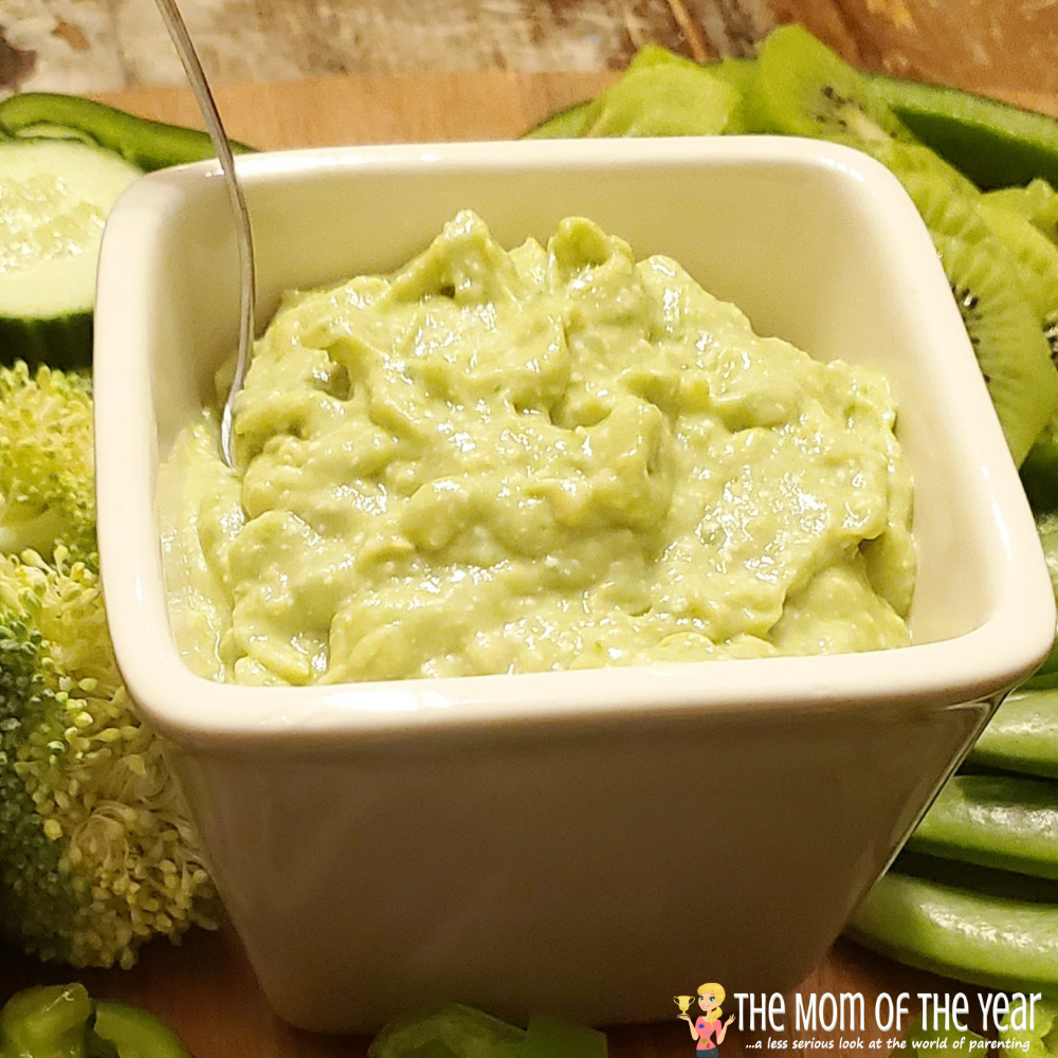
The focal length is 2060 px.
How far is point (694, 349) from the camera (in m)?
0.230
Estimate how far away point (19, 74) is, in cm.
35.1
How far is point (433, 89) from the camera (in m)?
0.338
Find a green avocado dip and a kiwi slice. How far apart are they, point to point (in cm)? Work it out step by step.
Green avocado dip: at (534, 481), depth ≈ 21.0 cm
Kiwi slice: at (816, 94), depth ≈ 30.9 cm
Difference in the image plane ≈ 7.4 cm
Depth difference = 30.9 − 21.0 = 9.9 cm
Total distance = √(difference in the image plane² + depth difference²) = √(7.4² + 9.9²) = 12.4 cm
